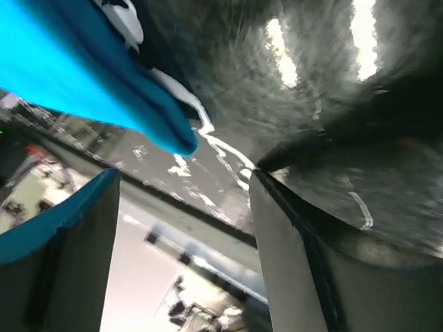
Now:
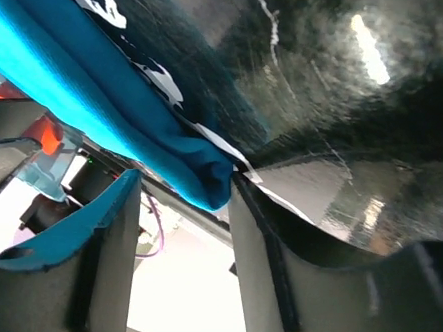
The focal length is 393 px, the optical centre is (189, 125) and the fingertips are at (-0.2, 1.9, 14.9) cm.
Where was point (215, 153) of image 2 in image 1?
[171, 100]
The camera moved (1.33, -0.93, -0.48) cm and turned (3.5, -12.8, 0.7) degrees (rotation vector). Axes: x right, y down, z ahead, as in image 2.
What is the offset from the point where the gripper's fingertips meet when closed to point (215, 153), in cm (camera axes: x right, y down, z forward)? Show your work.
In image 1: (171, 100)
Lens distortion: small
With the camera's turn undone = (171, 100) rotated by (-3.5, 12.8, -0.7) degrees = (259, 124)
Disparity in x = 259 - 215 = 44 px
Pixels from centre = 259 - 189 = 70 px
Depth = (focal length * move right - pixels from centre * move ahead) / disparity = (393 * 1.33 - 70 * (-0.48)) / 44 = (522.69 - (-33.6)) / 44 = 556.29 / 44 = 12.6 cm
Right of the camera = (x - centre x) * depth / focal length = (215 - 189) * 12.6 / 393 = 0.8 cm
Down from the camera = (y - centre y) * depth / focal length = (153 - 125) * 12.6 / 393 = 0.9 cm
Offset = (right, down, depth) - fingertips = (0.8, 0.9, 12.6) - (-0.2, 1.9, 14.9) = (1.0, -1.0, -2.3) cm
Between the fingers? no
